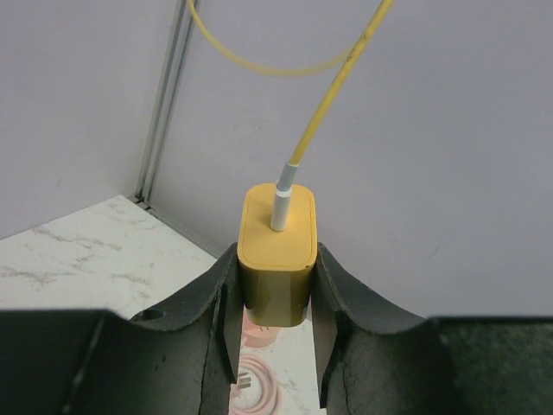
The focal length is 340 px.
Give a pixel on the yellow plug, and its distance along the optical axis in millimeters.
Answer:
[276, 246], 120 millimeters

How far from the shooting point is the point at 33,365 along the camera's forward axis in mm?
31

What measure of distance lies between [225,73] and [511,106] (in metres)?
0.49

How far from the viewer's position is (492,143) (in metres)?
0.52

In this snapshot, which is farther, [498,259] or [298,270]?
[498,259]

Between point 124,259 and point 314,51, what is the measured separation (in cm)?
50.7

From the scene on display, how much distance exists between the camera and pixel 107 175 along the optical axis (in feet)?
2.30

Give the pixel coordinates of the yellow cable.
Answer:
(333,95)

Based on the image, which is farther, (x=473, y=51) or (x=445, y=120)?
(x=445, y=120)

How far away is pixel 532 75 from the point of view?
475mm

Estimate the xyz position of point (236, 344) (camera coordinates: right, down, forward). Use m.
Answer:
(-0.016, 0.047, 0.116)

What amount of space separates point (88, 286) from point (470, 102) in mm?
675

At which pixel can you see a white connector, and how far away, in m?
(285, 203), 0.116 m

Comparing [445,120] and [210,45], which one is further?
[210,45]

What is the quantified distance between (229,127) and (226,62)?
12.2 centimetres

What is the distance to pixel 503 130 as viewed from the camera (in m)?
0.51

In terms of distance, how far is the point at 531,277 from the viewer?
568 mm

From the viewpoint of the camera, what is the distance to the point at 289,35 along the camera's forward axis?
1.912ft

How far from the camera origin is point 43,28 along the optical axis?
447 millimetres

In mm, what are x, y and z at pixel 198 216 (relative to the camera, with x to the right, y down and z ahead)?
(-196, 19, 801)
